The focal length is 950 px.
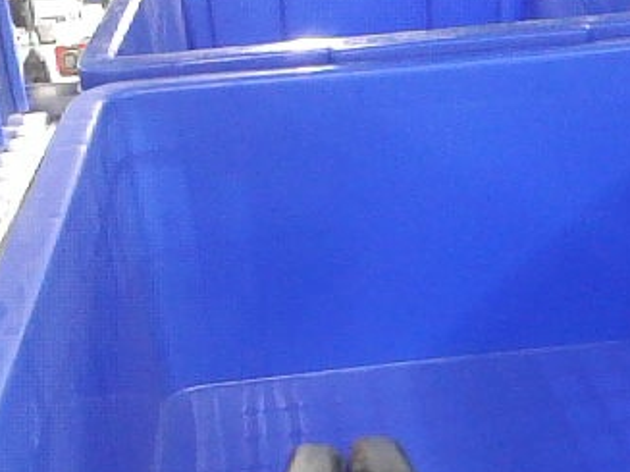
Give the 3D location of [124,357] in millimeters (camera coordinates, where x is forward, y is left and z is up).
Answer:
(390, 78, -50)

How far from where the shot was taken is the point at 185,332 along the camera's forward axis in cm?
48.2

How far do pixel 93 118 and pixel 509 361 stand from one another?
0.243 metres

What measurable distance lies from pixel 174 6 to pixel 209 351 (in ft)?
1.400

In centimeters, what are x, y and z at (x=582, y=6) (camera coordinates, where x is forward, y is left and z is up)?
(74.9, -20.9, 17.9)

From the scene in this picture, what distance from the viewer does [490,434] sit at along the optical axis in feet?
1.443

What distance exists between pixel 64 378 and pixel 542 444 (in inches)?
9.37

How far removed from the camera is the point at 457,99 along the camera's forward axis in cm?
44.1

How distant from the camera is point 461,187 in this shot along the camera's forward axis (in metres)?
0.460

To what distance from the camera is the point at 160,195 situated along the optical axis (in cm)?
45.0

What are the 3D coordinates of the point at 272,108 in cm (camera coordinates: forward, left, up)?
(43.9, 2.0, 5.8)

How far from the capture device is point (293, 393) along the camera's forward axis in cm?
48.2

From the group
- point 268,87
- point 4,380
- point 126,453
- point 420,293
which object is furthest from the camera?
point 420,293

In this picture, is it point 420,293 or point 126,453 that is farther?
point 420,293

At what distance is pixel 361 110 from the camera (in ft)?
1.448

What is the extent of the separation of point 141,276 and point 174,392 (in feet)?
0.235

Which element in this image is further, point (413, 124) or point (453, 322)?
point (453, 322)

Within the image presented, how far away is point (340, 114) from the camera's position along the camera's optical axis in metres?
0.441

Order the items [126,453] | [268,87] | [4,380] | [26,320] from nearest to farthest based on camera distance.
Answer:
[4,380]
[26,320]
[126,453]
[268,87]

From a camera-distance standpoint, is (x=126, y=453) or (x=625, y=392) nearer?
(x=126, y=453)

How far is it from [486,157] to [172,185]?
149 mm

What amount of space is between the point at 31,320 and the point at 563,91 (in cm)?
28.1

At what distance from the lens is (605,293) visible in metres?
0.488
